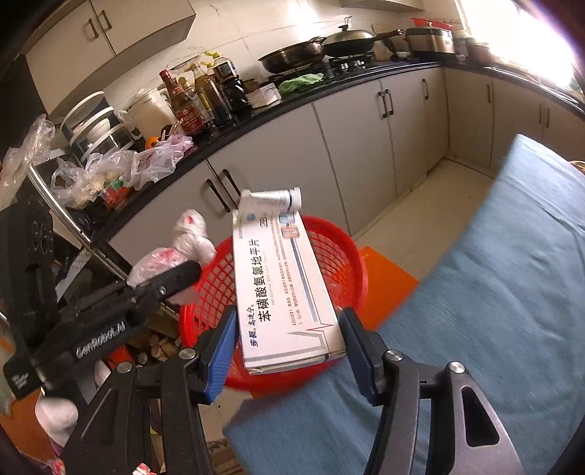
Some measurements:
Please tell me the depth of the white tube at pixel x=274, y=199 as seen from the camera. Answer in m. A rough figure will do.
Looks like 0.15 m.
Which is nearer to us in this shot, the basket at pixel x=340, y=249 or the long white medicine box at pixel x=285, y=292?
The long white medicine box is in front.
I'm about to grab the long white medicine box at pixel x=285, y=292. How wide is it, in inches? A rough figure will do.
I'd estimate 2 in.
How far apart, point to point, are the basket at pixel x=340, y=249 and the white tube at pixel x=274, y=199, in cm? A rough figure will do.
That's roughly 11 cm.
